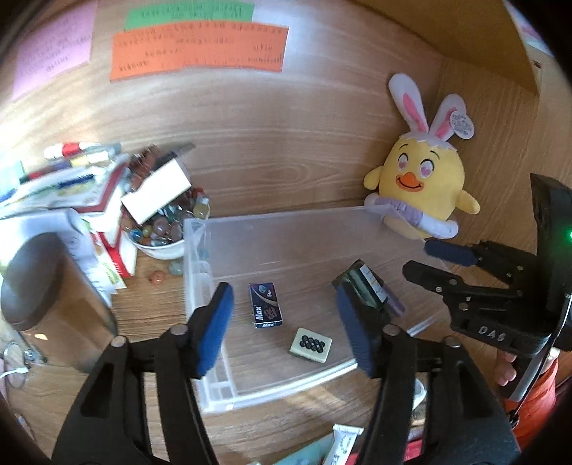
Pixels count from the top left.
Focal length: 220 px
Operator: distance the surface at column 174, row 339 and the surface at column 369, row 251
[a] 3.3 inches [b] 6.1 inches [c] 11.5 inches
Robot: [c] 11.5 inches
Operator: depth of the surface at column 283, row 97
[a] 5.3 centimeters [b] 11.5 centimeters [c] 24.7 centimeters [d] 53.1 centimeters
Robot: [c] 24.7 centimeters
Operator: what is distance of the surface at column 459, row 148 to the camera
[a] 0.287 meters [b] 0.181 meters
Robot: [a] 0.287 meters
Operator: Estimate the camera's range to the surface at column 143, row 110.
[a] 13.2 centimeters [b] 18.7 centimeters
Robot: [b] 18.7 centimeters
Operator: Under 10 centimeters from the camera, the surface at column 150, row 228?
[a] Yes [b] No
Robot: [b] No
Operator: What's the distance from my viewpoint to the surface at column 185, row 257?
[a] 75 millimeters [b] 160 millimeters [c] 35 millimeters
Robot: [b] 160 millimeters
